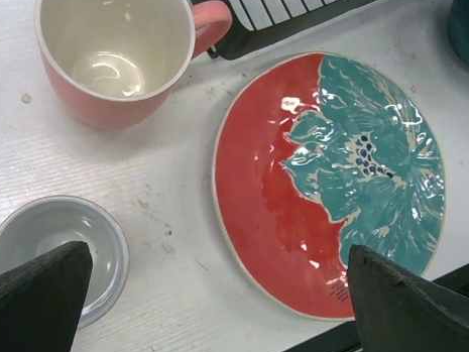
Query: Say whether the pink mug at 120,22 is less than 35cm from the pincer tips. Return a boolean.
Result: true
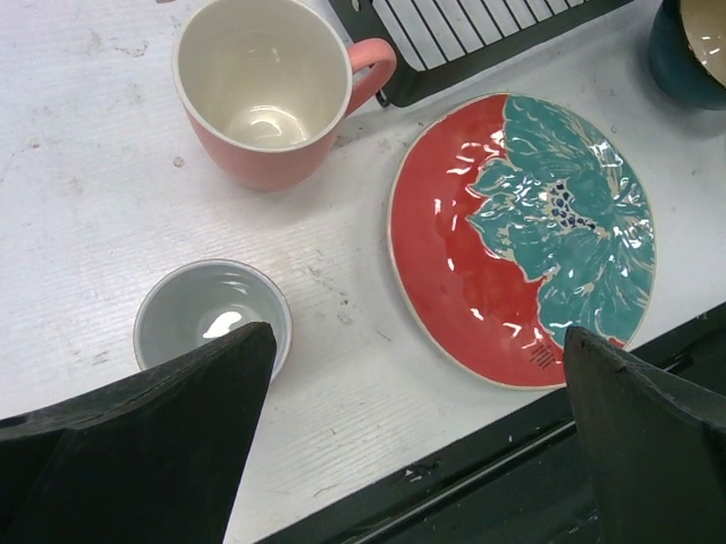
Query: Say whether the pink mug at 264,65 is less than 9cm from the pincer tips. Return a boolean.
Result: false
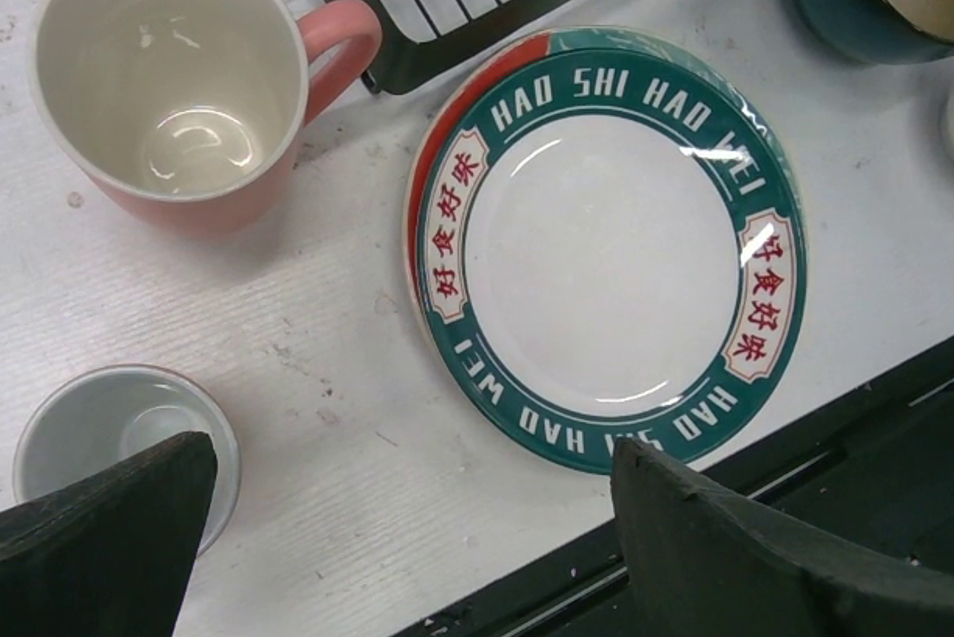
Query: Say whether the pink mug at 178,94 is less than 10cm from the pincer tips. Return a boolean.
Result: false
